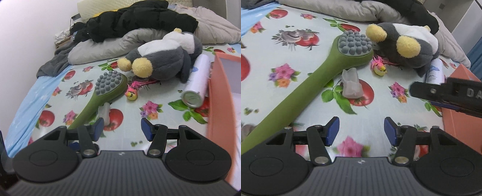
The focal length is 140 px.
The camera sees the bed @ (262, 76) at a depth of 19.7 cm.
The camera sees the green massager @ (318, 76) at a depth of 22.1 cm.
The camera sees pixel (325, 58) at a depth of 28.7 cm.
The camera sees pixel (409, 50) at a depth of 27.2 cm.
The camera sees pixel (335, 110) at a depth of 22.1 cm.
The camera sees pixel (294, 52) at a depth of 25.8 cm.
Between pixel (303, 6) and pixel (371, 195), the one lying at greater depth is pixel (303, 6).
